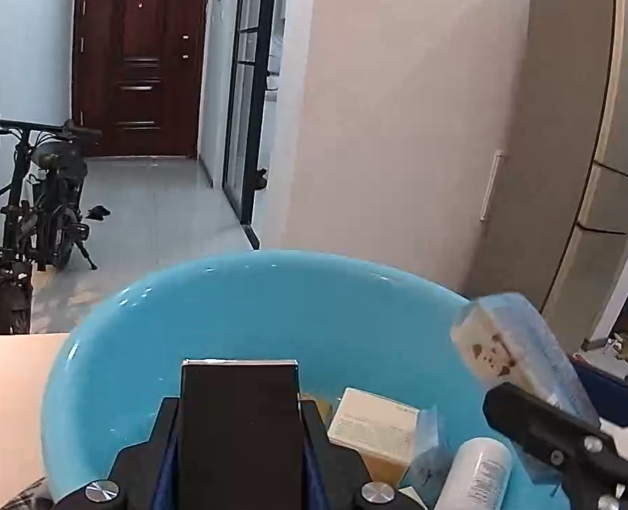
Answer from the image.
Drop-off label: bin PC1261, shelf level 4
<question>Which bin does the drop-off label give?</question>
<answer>The label gives bin PC1261.</answer>
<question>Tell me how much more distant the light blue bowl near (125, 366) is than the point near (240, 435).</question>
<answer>0.4 ft.</answer>
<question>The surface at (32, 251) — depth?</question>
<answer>4.5 ft.</answer>
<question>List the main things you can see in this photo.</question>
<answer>blue basin, small boxes, white bottle, bicycle, door, gripper</answer>
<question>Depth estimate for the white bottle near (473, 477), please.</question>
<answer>0.7 ft.</answer>
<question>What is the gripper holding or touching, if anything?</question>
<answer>a clear and blue package</answer>
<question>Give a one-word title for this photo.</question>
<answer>Basin</answer>
